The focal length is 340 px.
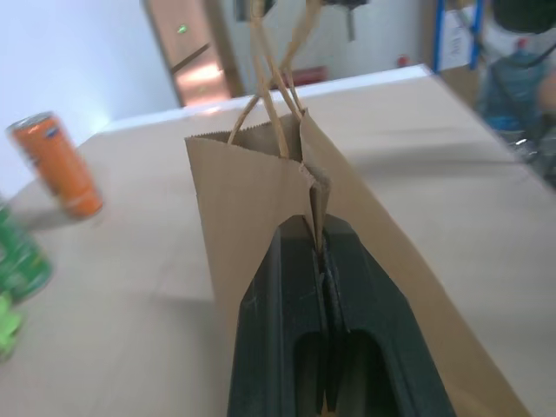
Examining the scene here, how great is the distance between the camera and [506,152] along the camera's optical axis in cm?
39.9

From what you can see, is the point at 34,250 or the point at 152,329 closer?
the point at 152,329

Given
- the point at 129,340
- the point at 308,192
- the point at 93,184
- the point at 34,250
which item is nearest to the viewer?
the point at 308,192

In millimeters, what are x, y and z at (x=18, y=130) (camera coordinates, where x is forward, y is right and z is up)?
(411, -313, 94)

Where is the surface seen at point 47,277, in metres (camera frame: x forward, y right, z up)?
(0.370, -0.250, -0.076)

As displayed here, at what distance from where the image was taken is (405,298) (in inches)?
2.56

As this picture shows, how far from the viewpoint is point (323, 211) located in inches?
3.14

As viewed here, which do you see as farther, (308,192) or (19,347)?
(19,347)

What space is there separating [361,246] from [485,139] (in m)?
0.446

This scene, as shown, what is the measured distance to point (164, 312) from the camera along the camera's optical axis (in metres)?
0.299

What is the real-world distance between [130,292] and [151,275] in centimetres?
2.4

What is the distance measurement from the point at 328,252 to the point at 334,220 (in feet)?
0.038

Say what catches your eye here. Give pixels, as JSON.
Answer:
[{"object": "cord handles", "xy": [281, 135]}]

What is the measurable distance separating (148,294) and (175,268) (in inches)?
1.41

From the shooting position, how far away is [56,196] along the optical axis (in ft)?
1.485

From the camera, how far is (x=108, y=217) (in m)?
0.460

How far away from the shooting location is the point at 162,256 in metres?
0.364

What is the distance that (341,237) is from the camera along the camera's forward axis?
0.246ft
